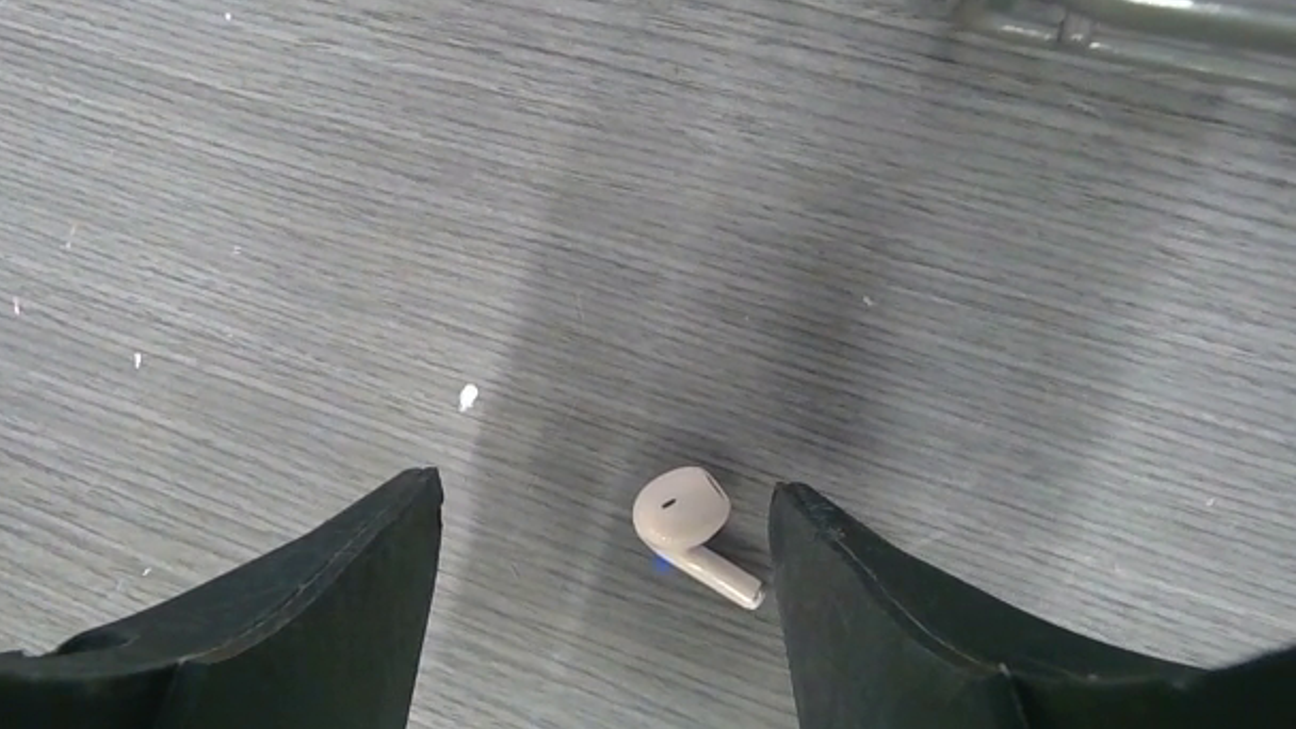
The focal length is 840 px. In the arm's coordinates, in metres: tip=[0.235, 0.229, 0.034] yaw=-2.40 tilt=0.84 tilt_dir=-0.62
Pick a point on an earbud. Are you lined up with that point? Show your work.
Earbud: pixel (683, 506)
Going straight down, the gripper lands at: (625, 487)
Offset right in the picture ≈ 0.013 m
Offset up in the picture ≈ -0.001 m
Picture right, in the arm's axes = (cos(yaw), sin(yaw)) = (cos(-2.40), sin(-2.40)) = (-0.737, -0.675)
Picture up, in the arm's axes = (-sin(yaw), cos(yaw)) = (0.675, -0.737)
Move = offset right * picture right + offset up * picture up = 0.013 * (-0.737, -0.675) + (-0.001) * (0.675, -0.737) = (-0.010, -0.008) m
New position = tip + move = (0.235, 0.229) + (-0.010, -0.008) = (0.225, 0.221) m
Length of the move = sqrt((-0.010)^2 + (-0.008)^2) = 0.013 m
Lined up (within 0.02 m)? 0.013 < 0.02, so yes
